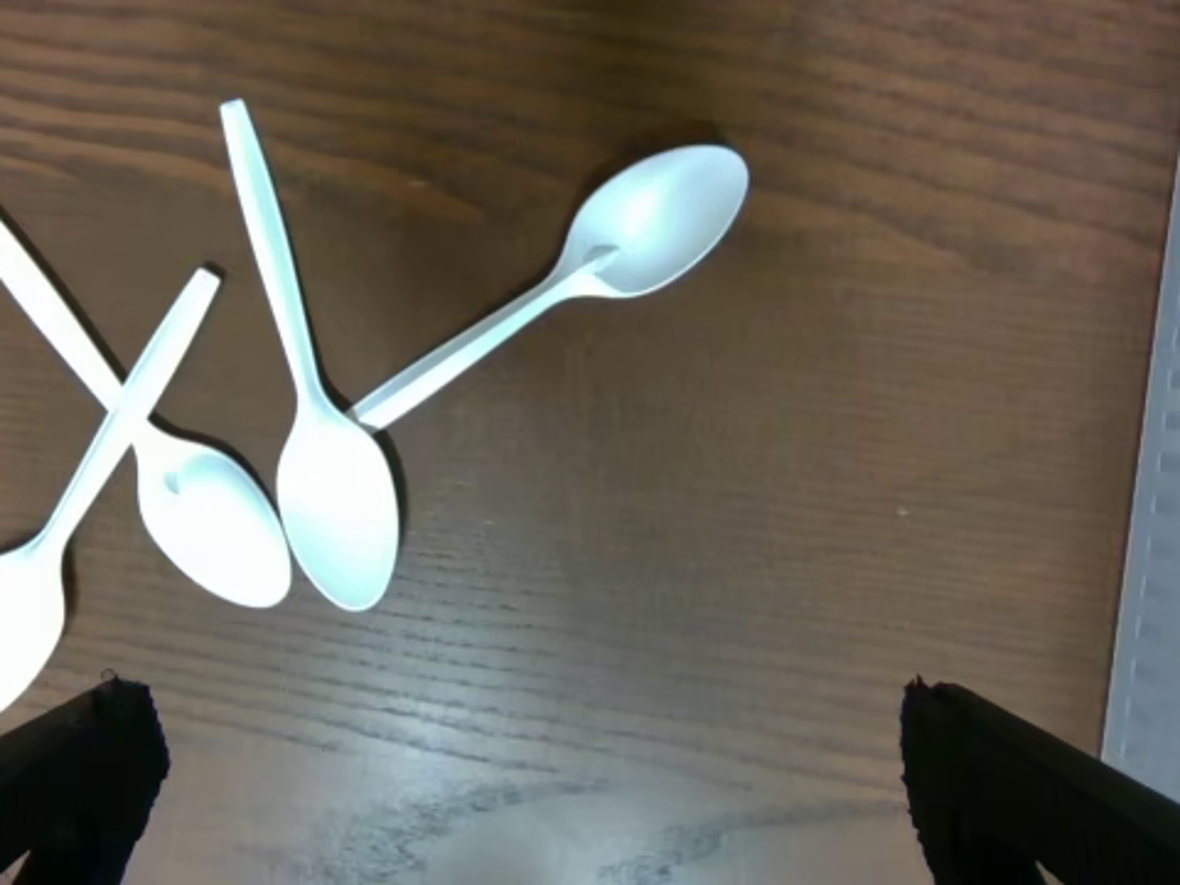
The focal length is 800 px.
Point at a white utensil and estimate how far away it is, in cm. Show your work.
Position in the image: (333, 470)
Edge pixels: (239, 102), (365, 607)
Size in pixels = sqrt((365 - 239)^2 + (607 - 102)^2) = 520 px
True size: about 16.9 cm
Depth = focal length * true size / size in pixels = 800 * 16.9 / 520 = 26.0 cm
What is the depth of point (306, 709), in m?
0.27
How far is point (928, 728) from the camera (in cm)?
8.9
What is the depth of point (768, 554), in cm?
26.5
